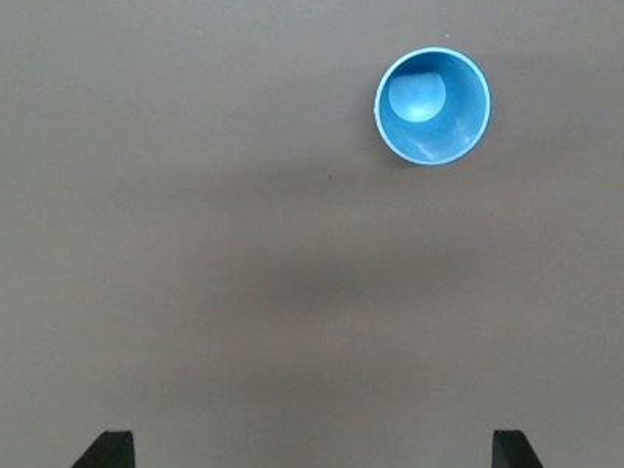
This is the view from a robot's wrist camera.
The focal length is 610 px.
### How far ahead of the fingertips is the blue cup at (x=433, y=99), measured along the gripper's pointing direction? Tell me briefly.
14.1 inches forward.

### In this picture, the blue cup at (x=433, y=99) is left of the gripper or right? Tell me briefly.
My answer: right.

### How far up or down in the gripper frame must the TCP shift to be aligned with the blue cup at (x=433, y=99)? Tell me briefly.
5.1 inches up relative to the gripper axis.

